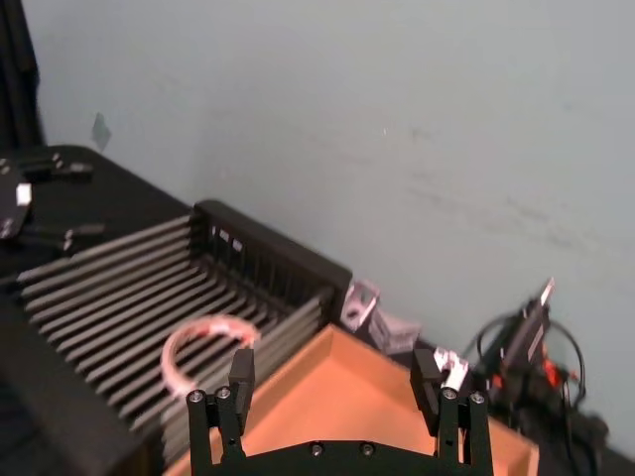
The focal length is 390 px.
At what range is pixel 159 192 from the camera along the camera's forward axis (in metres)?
0.678

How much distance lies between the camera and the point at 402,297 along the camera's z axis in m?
0.466

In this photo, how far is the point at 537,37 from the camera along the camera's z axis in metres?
0.313

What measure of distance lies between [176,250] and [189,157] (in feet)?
0.739

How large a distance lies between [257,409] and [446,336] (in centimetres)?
23.9

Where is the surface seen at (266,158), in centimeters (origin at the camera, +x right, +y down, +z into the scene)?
(-7.3, -11.6, 52.8)

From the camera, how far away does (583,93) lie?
307 mm

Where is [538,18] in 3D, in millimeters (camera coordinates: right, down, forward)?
(174, -181, 309)

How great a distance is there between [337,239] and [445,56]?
0.779 feet

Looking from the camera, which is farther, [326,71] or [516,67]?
[326,71]

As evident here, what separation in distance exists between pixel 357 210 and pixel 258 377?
230 mm

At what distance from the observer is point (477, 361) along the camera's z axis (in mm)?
434

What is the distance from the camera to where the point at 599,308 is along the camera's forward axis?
34.5cm

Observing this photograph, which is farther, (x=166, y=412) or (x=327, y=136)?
(x=327, y=136)

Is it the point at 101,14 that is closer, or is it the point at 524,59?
the point at 524,59

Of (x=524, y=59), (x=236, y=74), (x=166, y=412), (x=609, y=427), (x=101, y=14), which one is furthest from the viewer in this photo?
(x=101, y=14)

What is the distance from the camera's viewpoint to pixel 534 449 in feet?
1.000

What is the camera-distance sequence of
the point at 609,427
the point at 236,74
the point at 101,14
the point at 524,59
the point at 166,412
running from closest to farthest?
1. the point at 166,412
2. the point at 524,59
3. the point at 609,427
4. the point at 236,74
5. the point at 101,14

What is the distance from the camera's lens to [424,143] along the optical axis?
1.292 ft

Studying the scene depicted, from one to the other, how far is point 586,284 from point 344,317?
24.5 cm

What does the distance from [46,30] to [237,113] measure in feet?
1.818

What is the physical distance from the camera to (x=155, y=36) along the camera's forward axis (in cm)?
59.0

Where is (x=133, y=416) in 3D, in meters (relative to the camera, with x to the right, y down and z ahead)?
(-0.151, 0.140, 0.312)
